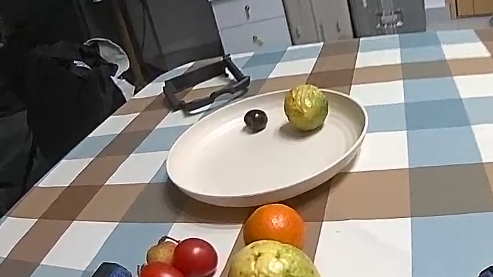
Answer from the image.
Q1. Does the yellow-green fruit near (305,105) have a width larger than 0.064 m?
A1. Nope

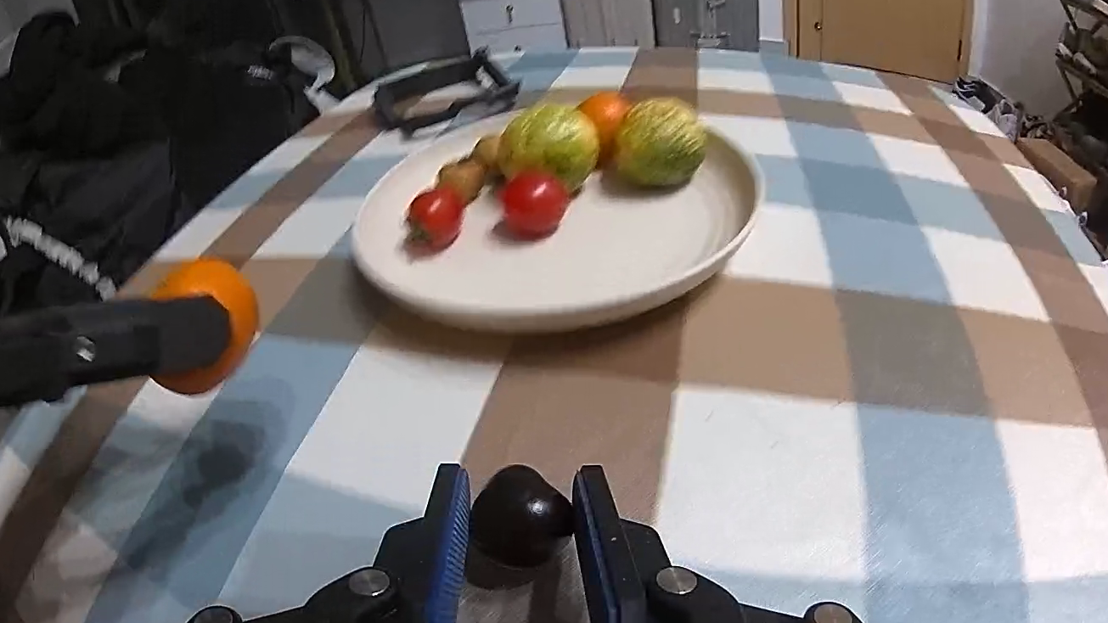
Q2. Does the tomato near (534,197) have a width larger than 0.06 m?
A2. Nope

